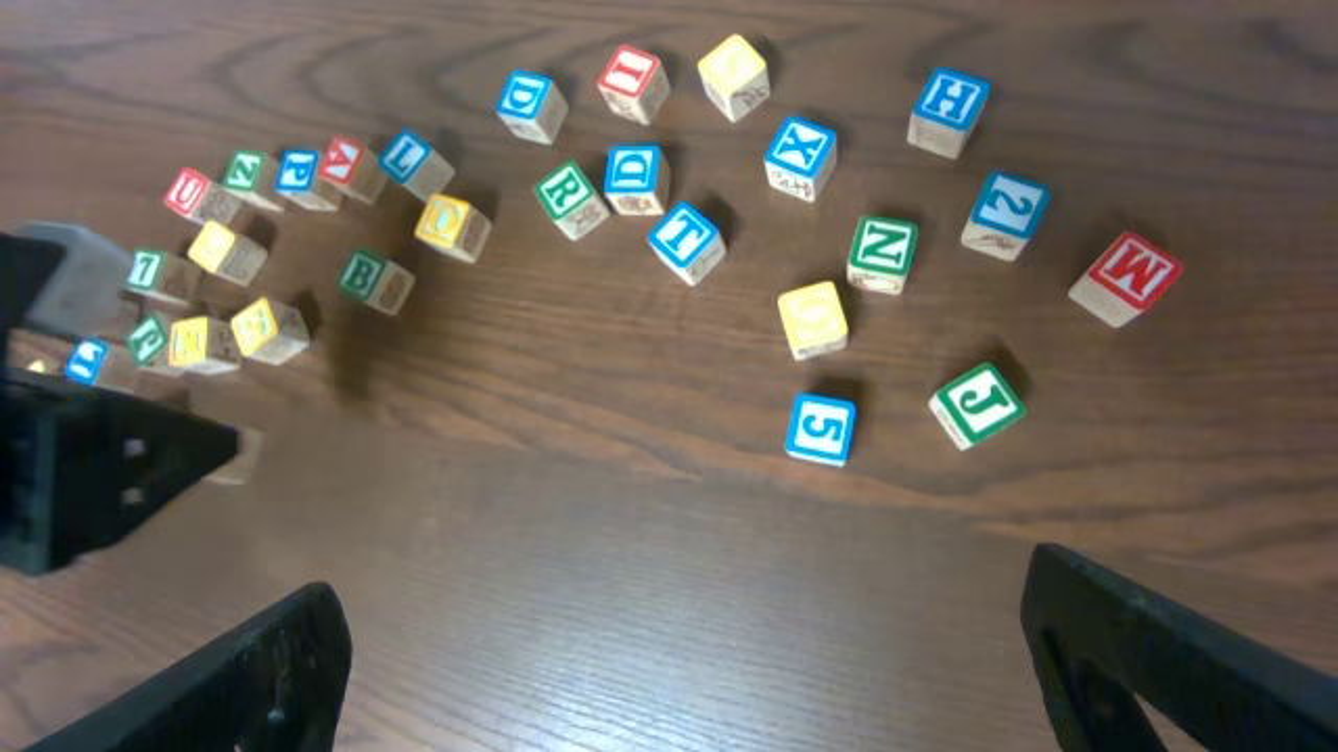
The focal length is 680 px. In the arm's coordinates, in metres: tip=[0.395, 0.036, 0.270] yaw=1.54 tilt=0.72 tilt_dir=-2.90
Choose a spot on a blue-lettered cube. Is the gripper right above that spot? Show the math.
Blue-lettered cube: pixel (820, 437)
Going straight down, the gripper lands at: (787, 572)
Gap right in the image ≈ 0.021 m
Gap up in the image ≈ 0.065 m
Image right, in the arm's axes = (cos(yaw), sin(yaw)) = (cos(1.54), sin(1.54)) = (0.031, 1.000)
Image up, in the arm's axes = (-sin(yaw), cos(yaw)) = (-1.000, 0.031)
Move = gap right · image right + gap up · image up = 0.021 · (0.031, 1.000) + 0.065 · (-1.000, 0.031) = (-0.064, 0.023) m
Goal = tip + move = (0.395, 0.036) + (-0.064, 0.023) = (0.331, 0.059) m
Length of the move = √((-0.064)² + 0.023²) = 0.068 m
Lined up (within 0.02 m)? 0.068 ≥ 0.02, so no
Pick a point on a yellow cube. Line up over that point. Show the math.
Yellow cube: pixel (810, 303)
Going straight down, the gripper lands at: (787, 572)
Gap right in the image ≈ 0.019 m
Gap up in the image ≈ 0.134 m
Image right, in the arm's axes = (cos(yaw), sin(yaw)) = (cos(1.54), sin(1.54)) = (0.031, 1.000)
Image up, in the arm's axes = (-sin(yaw), cos(yaw)) = (-1.000, 0.031)
Move = gap right · image right + gap up · image up = 0.019 · (0.031, 1.000) + 0.134 · (-1.000, 0.031) = (-0.133, 0.023) m
Goal = tip + move = (0.395, 0.036) + (-0.133, 0.023) = (0.262, 0.059) m
Length of the move = √((-0.133)² + 0.023²) = 0.135 m
Already lined up (within 0.02 m)? 0.135 ≥ 0.02, so no
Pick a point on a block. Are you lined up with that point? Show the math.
Block: pixel (1132, 274)
Going straight down, the gripper lands at: (787, 572)
Gap right in the image ≈ 0.169 m
Gap up in the image ≈ 0.137 m
Image right, in the arm's axes = (cos(yaw), sin(yaw)) = (cos(1.54), sin(1.54)) = (0.031, 1.000)
Image up, in the arm's axes = (-sin(yaw), cos(yaw)) = (-1.000, 0.031)
Move = gap right · image right + gap up · image up = 0.169 · (0.031, 1.000) + 0.137 · (-1.000, 0.031) = (-0.132, 0.173) m
Goal = tip + move = (0.395, 0.036) + (-0.132, 0.173) = (0.263, 0.209) m
Length of the move = √((-0.132)² + 0.173²) = 0.218 m
Lined up (within 0.02 m)? 0.218 ≥ 0.02, so no
